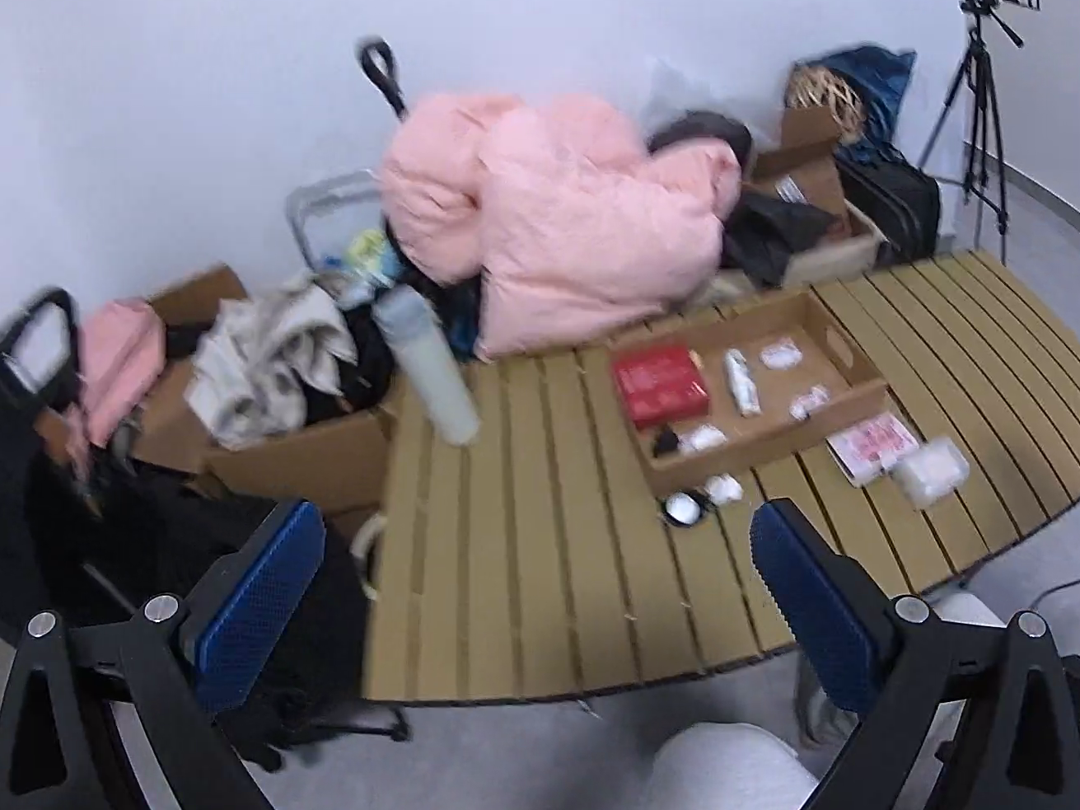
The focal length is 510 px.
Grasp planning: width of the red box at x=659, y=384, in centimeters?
10.7
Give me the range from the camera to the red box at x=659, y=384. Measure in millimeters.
630
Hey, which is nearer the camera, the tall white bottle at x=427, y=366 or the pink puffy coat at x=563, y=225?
tall white bottle
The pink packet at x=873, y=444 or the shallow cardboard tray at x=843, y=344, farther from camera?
shallow cardboard tray
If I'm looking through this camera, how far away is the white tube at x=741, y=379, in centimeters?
61.3
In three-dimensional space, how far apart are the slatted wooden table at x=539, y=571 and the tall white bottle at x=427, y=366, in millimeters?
271
